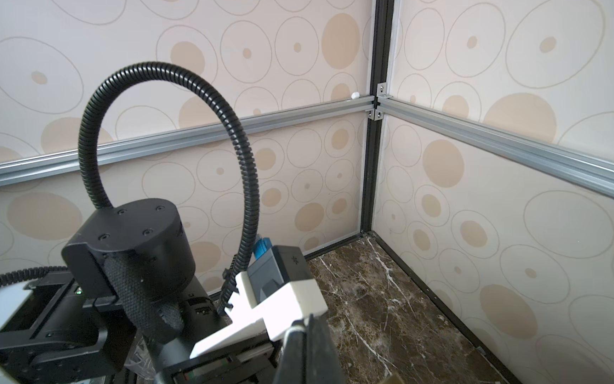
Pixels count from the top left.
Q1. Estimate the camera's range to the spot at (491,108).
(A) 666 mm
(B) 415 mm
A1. (B) 415 mm

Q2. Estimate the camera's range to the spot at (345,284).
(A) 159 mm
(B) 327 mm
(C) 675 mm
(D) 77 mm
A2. (C) 675 mm

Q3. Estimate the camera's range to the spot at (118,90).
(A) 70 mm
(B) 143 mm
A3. (B) 143 mm

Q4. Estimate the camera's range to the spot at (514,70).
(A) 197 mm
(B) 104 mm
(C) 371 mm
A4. (C) 371 mm

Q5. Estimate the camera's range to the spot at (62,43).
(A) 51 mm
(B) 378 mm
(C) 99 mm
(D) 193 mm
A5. (B) 378 mm

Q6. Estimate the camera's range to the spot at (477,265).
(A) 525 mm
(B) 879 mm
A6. (A) 525 mm

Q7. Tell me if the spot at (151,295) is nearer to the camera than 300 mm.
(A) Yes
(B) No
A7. (A) Yes

